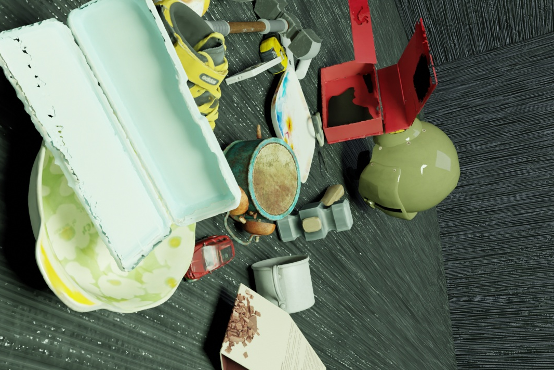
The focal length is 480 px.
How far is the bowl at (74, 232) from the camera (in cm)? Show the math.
Opposite edges: (28, 186), (187, 271)
Real size across the line of sight ~ 16.1 cm
Size in the image = sqrt((187 - 28)**2 + (271 - 186)**2) = 180 px
Distance from the camera = focal length * real size / size in the image = 480 * 16.1 / 180 = 42.9 cm
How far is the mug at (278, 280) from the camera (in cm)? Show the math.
Opposite edges: (255, 284), (312, 284)
Real size across the line of sight ~ 8.0 cm
Size in the image = 312 - 255 = 57 px
Distance from the camera = focal length * real size / size in the image = 480 * 8.0 / 57 = 67.4 cm
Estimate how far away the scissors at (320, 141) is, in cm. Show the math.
Opposite edges: (315, 112), (326, 178)
Real size across the line of sight ~ 14.7 cm
Size in the image = sqrt((326 - 315)**2 + (178 - 112)**2) = 67 px
Distance from the camera = focal length * real size / size in the image = 480 * 14.7 / 67 = 105.3 cm
